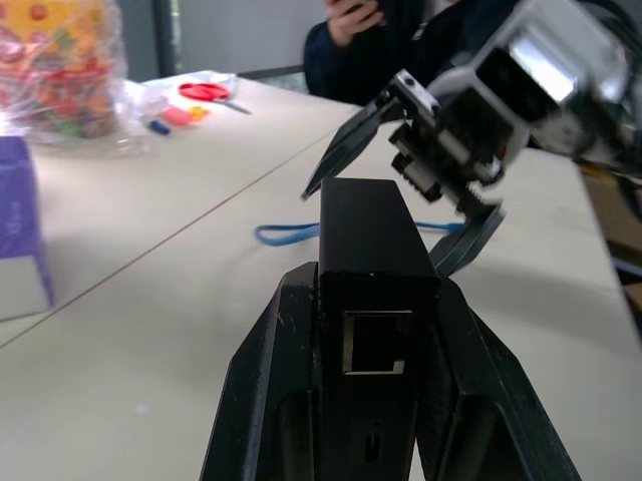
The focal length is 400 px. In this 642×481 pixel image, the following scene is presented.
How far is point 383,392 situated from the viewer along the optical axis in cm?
7.4

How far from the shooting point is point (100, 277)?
28.9 cm

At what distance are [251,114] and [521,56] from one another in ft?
1.754

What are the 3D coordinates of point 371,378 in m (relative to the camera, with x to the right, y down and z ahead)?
(0.009, 0.025, 0.073)

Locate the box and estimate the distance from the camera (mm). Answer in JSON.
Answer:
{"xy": [373, 263], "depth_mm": 70}

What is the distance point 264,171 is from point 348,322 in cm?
41.3

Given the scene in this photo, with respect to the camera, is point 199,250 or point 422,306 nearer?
point 422,306

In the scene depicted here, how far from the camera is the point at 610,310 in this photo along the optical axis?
1.060 feet

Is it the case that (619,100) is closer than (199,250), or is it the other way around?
(619,100)

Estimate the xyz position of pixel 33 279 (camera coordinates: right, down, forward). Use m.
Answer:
(-0.173, 0.021, 0.236)

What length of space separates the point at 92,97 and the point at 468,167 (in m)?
0.394

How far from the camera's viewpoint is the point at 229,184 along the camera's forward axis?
0.431 metres

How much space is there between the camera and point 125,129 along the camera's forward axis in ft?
1.518

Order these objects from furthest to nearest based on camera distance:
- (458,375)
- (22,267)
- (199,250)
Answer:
1. (199,250)
2. (22,267)
3. (458,375)

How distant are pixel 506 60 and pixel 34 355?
0.960ft

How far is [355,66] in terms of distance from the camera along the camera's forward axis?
33.67 inches

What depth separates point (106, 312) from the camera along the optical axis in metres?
0.264

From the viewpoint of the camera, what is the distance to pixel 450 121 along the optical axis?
0.650 ft
